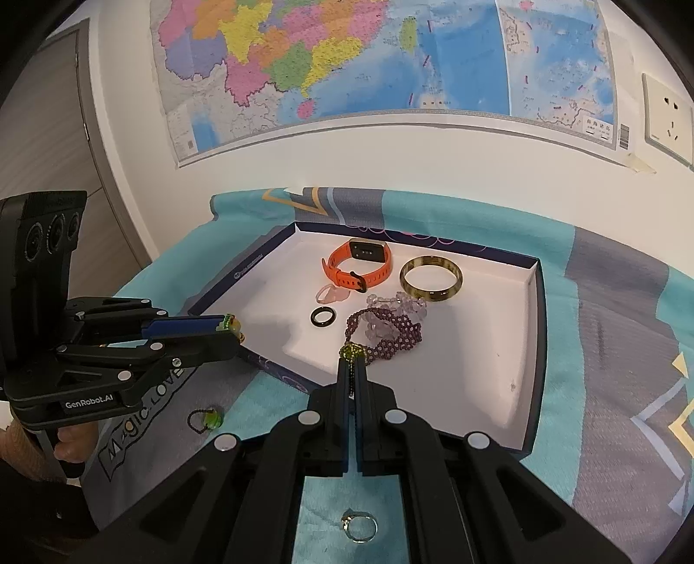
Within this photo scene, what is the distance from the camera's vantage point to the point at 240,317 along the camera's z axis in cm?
25.8

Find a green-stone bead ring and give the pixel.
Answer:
(207, 418)

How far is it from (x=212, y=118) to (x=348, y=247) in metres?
0.442

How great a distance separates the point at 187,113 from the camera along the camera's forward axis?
42.6 cm

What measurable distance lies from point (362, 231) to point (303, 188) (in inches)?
6.99

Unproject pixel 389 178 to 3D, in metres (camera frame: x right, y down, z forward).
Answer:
(0.055, -0.166, 0.333)

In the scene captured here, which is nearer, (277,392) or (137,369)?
(137,369)

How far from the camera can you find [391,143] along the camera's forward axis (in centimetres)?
29.7

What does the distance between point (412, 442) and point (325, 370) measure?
5.38 inches

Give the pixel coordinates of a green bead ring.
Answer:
[352,352]

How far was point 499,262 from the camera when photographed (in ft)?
0.757

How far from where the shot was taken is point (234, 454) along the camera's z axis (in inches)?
2.39

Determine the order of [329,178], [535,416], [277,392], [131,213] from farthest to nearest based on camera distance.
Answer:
1. [131,213]
2. [329,178]
3. [277,392]
4. [535,416]

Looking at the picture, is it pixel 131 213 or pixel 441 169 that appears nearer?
pixel 441 169

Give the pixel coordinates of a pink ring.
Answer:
(331, 295)

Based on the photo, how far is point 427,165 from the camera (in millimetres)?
294

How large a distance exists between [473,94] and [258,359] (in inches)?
13.32

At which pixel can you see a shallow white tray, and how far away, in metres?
[512, 347], 0.180 metres

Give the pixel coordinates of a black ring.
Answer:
(323, 315)

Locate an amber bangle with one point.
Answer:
[430,277]

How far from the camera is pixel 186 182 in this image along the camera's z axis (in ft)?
1.979

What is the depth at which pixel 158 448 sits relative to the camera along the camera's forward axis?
6.08 inches

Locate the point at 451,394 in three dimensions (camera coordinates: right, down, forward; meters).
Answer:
(0.070, 0.064, 0.164)
